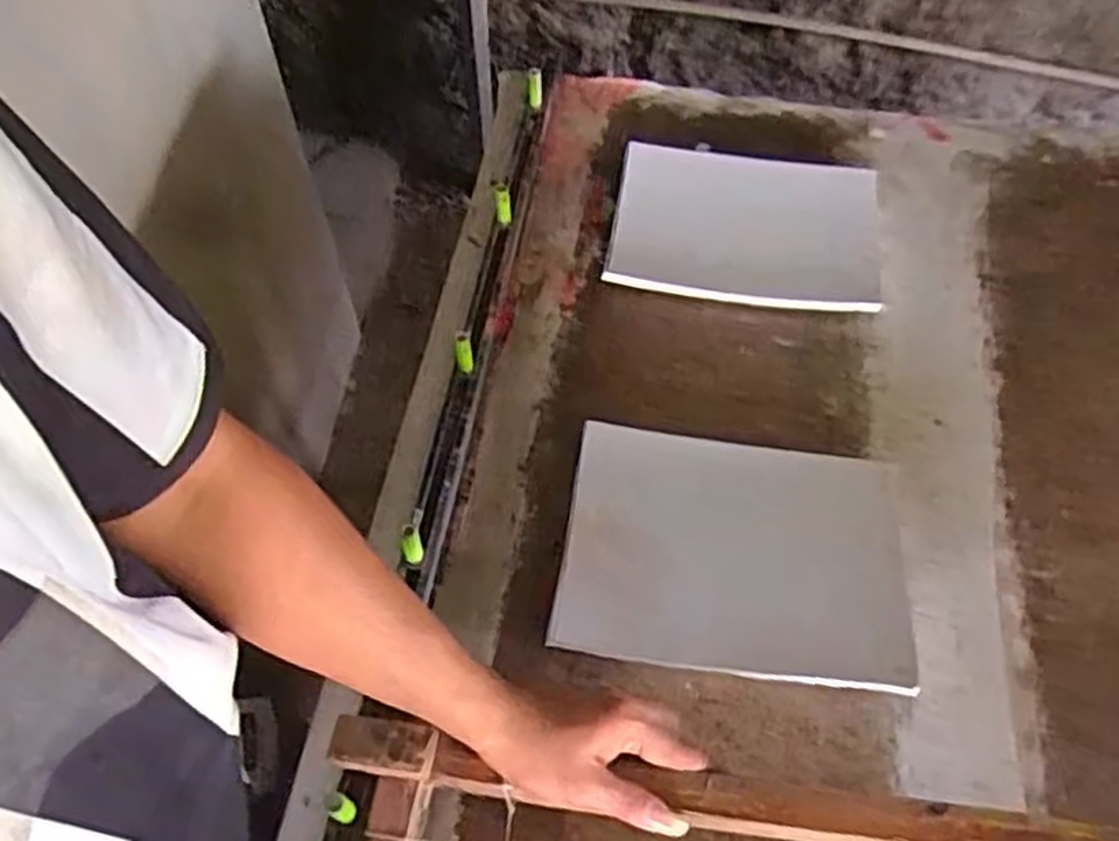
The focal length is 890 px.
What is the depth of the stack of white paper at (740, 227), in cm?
92.0
